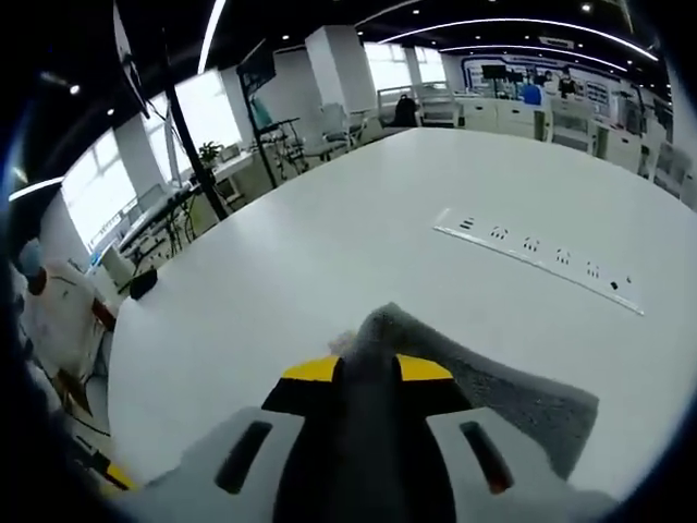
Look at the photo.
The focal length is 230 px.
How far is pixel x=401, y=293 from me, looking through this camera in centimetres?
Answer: 20.4 centimetres
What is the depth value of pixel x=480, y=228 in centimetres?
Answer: 24.7 centimetres
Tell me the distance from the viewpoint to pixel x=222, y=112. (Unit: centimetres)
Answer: 313.1 centimetres
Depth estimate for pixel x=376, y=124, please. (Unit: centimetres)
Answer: 293.7 centimetres
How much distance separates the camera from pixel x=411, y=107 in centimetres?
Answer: 206.7 centimetres
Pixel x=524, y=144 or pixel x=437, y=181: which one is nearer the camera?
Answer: pixel x=437, y=181
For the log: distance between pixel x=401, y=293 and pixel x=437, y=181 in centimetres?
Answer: 25.2 centimetres
